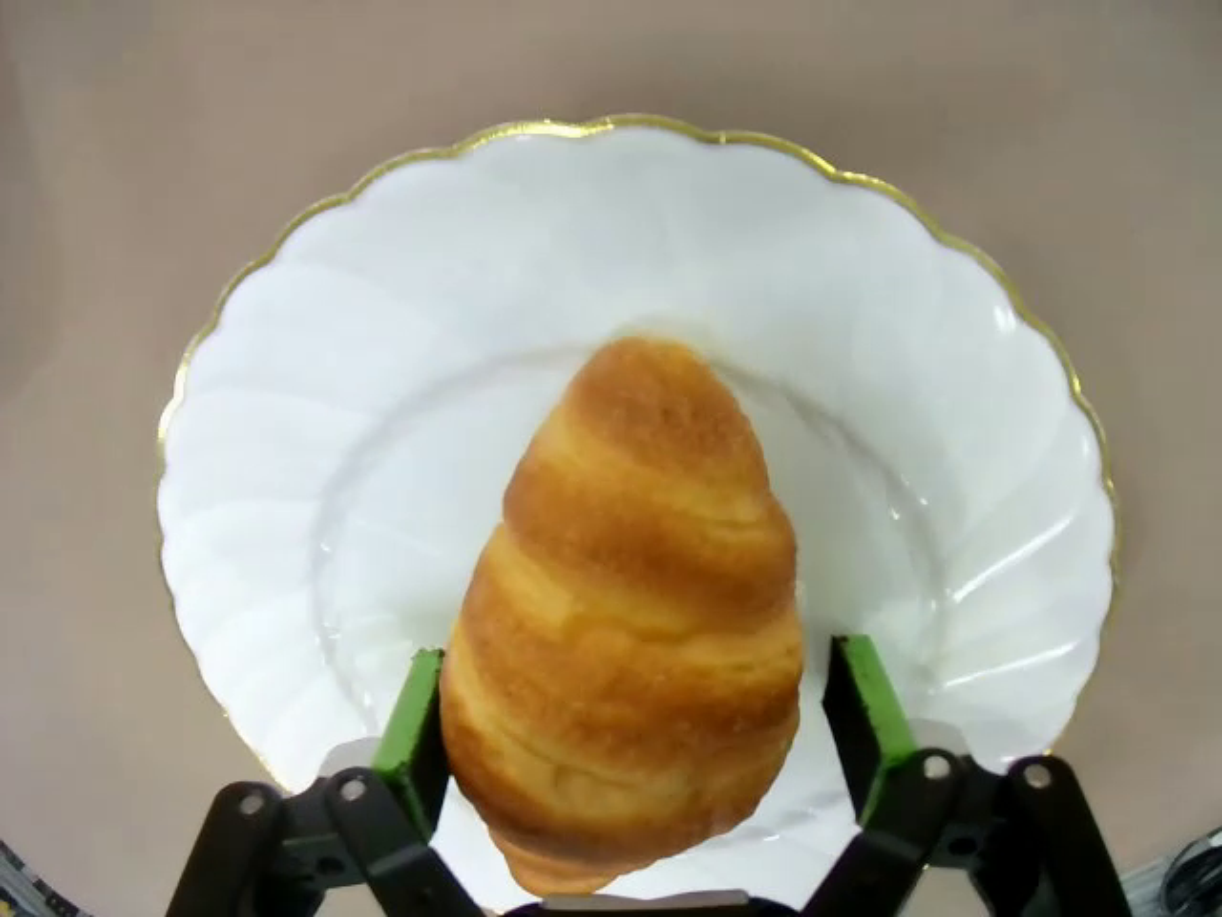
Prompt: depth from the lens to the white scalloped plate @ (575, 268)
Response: Approximately 10.8 centimeters

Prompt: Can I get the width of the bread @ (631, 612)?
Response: Approximately 5.9 centimeters

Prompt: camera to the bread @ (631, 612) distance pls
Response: Approximately 10.3 centimeters

